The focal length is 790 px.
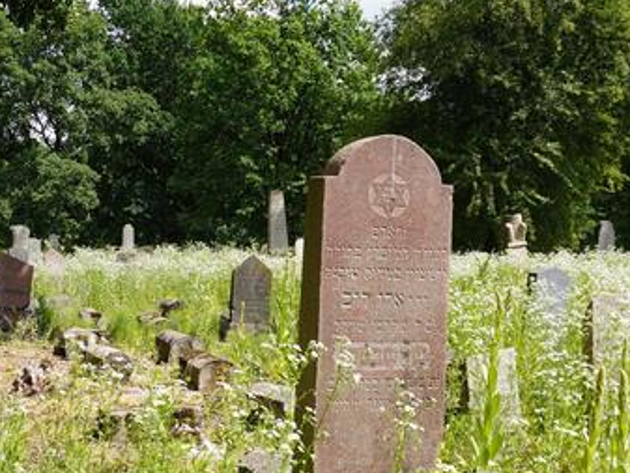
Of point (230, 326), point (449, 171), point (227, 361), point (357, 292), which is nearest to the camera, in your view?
point (357, 292)

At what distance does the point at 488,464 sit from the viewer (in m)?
5.64

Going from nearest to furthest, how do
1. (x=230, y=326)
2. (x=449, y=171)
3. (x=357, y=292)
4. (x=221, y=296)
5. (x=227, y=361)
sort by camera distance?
(x=357, y=292) < (x=227, y=361) < (x=230, y=326) < (x=221, y=296) < (x=449, y=171)

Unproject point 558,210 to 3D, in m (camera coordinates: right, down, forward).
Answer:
(9.25, -0.94, 30.99)

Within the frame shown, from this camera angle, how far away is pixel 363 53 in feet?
125

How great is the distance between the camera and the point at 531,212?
3101 cm

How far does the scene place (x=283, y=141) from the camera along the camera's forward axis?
3731 cm

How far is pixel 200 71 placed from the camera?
37901mm

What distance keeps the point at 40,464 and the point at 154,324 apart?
6517mm

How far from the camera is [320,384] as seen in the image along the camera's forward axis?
163 inches

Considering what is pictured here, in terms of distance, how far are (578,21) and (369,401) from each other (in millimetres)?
28029

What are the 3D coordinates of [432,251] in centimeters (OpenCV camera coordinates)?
(67, 9, 457)

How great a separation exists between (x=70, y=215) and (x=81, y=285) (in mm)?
22874

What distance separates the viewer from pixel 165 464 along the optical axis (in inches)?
173

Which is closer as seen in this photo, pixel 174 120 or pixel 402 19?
pixel 402 19

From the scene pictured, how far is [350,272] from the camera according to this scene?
14.1 feet

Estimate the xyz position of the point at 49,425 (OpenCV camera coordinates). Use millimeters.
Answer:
(-2105, 1495, 6038)

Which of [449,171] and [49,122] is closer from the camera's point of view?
[449,171]

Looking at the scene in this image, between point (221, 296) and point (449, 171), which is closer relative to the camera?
point (221, 296)

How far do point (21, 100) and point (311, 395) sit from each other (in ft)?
125

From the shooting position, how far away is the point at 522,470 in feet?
19.3

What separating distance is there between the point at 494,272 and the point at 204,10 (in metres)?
29.2

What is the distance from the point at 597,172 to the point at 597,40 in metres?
4.91
